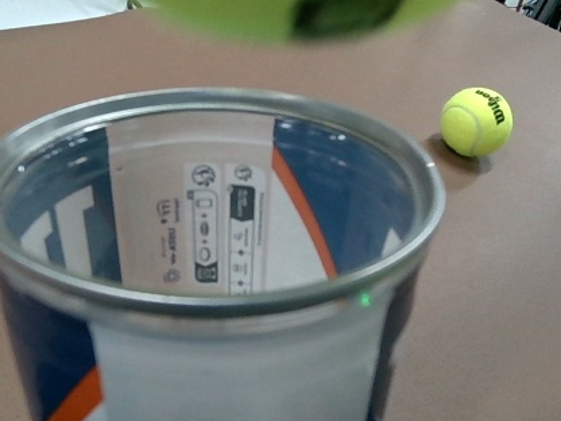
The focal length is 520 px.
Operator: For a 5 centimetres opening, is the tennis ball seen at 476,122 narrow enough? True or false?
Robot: False.
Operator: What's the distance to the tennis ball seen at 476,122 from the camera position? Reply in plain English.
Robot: The tennis ball seen at 476,122 has a depth from the camera of 48.9 centimetres.
